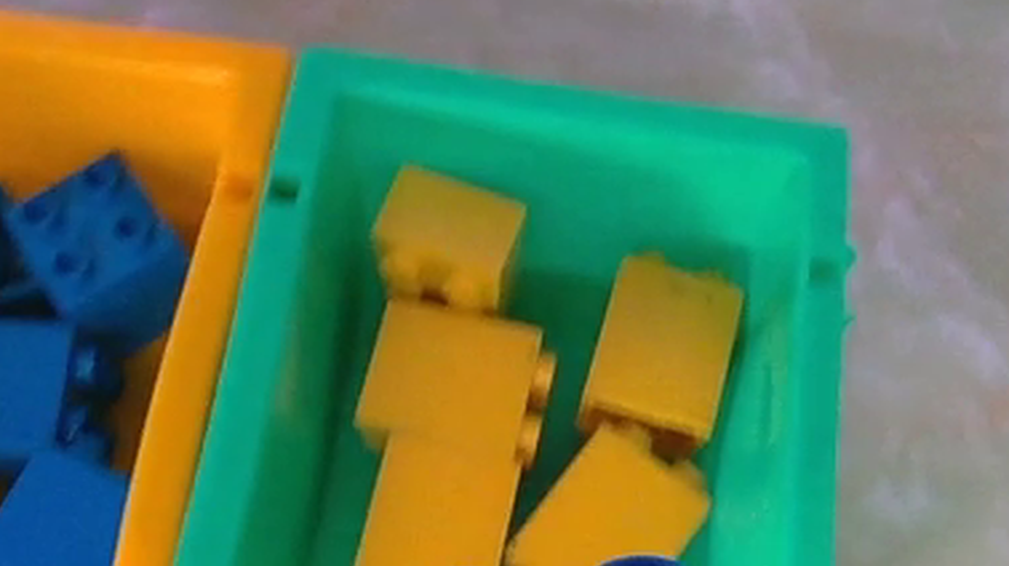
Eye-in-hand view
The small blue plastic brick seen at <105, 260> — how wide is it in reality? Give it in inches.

It's about 1.3in across.

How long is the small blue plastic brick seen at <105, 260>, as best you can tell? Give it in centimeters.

Looks like 4.5cm.

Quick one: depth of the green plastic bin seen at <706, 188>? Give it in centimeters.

23.6cm from the camera.

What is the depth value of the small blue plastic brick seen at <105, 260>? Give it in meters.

I'd estimate 0.246m.

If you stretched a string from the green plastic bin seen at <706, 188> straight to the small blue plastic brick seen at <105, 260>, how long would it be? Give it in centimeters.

Close to 14.2cm.

